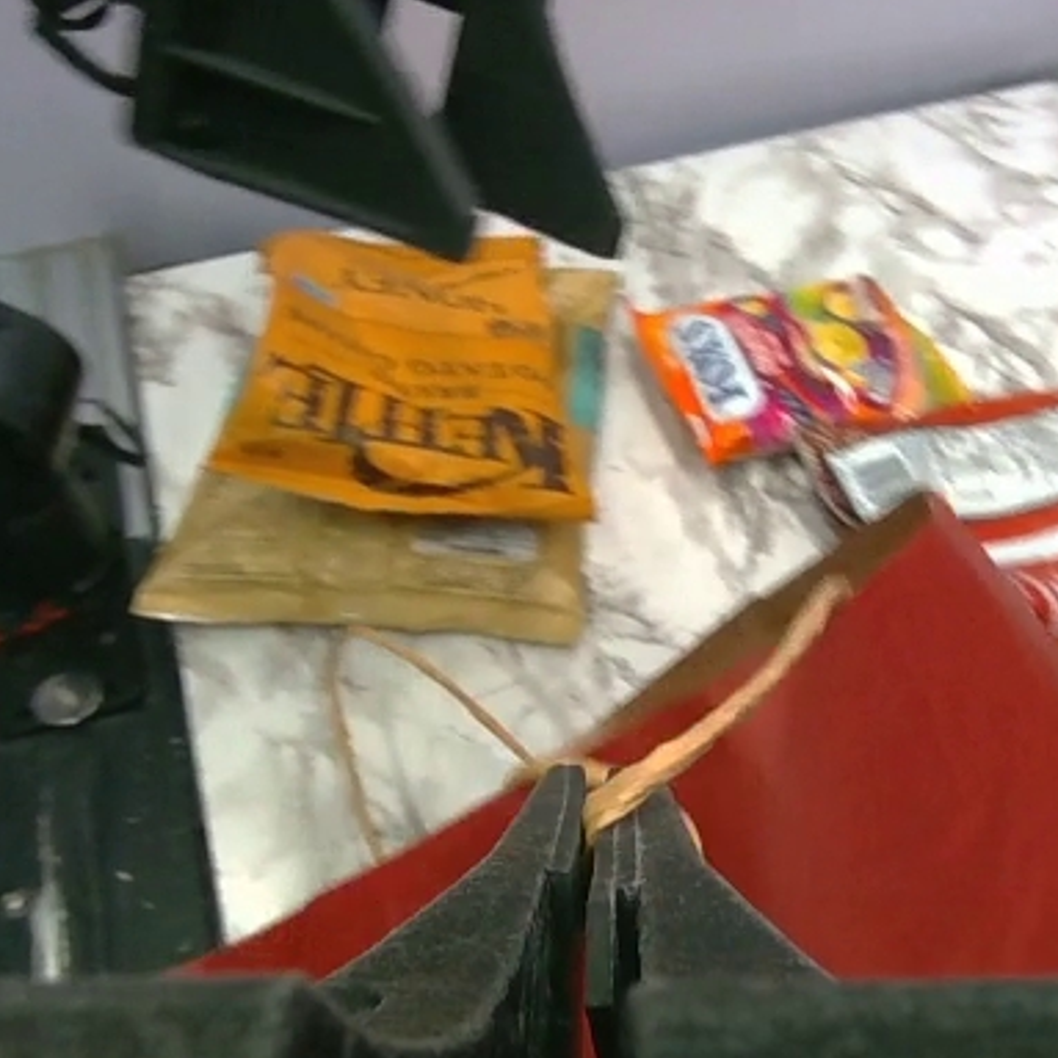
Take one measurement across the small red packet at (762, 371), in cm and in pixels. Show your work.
Real size ≈ 16.0 cm
Endpoints: (663, 389), (929, 341)
Size in the image = √((929 - 663)² + (389 - 341)²) = 270 px
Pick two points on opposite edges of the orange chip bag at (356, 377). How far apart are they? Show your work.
Real size ≈ 15.3 cm
Endpoints: (248, 376), (557, 380)
Size in the image = √((557 - 248)² + (380 - 376)²) = 309 px
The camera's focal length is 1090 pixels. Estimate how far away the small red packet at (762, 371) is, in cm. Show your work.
Distance = focal length · real size / size in the image = 1090 · 16.0 / 270 = 64.6 cm
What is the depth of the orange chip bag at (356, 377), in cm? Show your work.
Distance = focal length · real size / size in the image = 1090 · 15.3 / 309 = 54.0 cm
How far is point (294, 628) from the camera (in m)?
0.539
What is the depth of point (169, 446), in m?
0.614
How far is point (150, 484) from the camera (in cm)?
59.6
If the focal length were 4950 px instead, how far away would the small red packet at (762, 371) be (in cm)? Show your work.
Distance = focal length · real size / size in the image = 4950 · 16.0 / 270 = 293.3 cm
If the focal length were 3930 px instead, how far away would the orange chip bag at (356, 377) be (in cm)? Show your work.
Distance = focal length · real size / size in the image = 3930 · 15.3 / 309 = 194.6 cm
